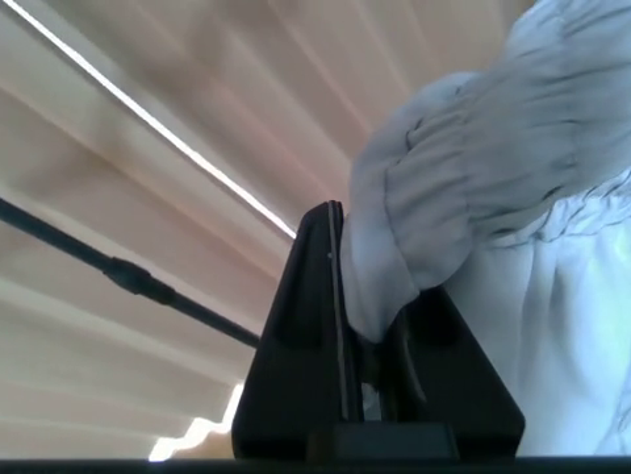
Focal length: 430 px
Depth to the spot at pixel 88,113, please. -> Roughly 66.8 centimetres.
Say how far the spot at pixel 180,424 is from the spot at pixel 63,336. -> Roughly 60.3 centimetres.
Straight-line distance, the spot at pixel 88,113 to the spot at pixel 24,202? -> Roughly 18.3 centimetres.
Is the spot at pixel 257,211 farther from the camera than the spot at pixel 24,202, or is it the other way around? -> The spot at pixel 257,211.
Which is closer to where the photo was taken from, the spot at pixel 180,424 or the spot at pixel 124,387? -> The spot at pixel 124,387.
